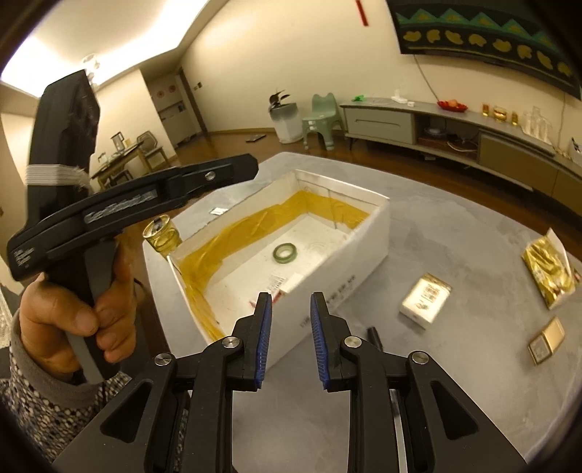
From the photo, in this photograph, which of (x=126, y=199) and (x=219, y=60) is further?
(x=219, y=60)

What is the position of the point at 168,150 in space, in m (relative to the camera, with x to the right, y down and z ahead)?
(-2.445, -1.856, 3.851)

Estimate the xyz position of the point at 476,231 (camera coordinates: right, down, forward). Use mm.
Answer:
(386, -19, 339)

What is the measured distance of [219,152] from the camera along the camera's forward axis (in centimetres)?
309.2

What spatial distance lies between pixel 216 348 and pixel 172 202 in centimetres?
6.4

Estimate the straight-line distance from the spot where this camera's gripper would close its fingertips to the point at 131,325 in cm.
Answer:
12.3

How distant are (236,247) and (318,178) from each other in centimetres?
20.8

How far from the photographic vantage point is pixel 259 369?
0.070m

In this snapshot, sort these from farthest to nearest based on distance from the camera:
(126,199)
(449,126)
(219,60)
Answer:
(219,60) > (449,126) > (126,199)

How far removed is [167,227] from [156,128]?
4395mm

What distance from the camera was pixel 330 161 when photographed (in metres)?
0.724

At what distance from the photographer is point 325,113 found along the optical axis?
1.895 m

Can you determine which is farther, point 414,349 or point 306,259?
point 306,259

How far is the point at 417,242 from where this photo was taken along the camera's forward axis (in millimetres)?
376

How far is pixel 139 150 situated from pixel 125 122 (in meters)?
1.368

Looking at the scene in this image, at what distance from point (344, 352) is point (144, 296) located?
1.592 metres

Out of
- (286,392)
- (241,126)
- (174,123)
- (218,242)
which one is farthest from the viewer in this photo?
(174,123)

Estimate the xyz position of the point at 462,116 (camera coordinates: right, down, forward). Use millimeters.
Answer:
(1083, -775, 912)

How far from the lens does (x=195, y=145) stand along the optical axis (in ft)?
14.194

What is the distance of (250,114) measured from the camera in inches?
125.20

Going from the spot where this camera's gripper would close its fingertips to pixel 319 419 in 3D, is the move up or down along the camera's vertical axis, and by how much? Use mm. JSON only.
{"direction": "down", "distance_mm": 186}

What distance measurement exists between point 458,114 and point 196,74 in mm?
4795

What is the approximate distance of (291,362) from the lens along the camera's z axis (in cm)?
28.5

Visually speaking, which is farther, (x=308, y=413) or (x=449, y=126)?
(x=449, y=126)

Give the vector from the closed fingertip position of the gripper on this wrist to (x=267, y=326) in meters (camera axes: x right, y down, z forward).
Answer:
(-0.010, 0.001, -0.034)

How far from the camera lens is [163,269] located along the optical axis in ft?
1.747

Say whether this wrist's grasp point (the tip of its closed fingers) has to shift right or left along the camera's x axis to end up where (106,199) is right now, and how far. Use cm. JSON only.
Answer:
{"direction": "left", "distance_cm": 7.8}
